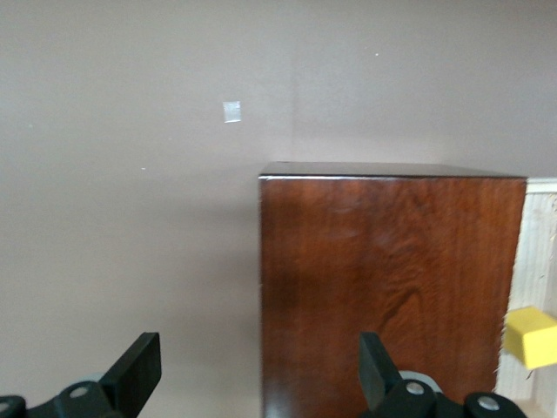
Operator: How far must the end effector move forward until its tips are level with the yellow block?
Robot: roughly 8.8 in
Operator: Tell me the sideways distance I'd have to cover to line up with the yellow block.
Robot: right 12.1 in
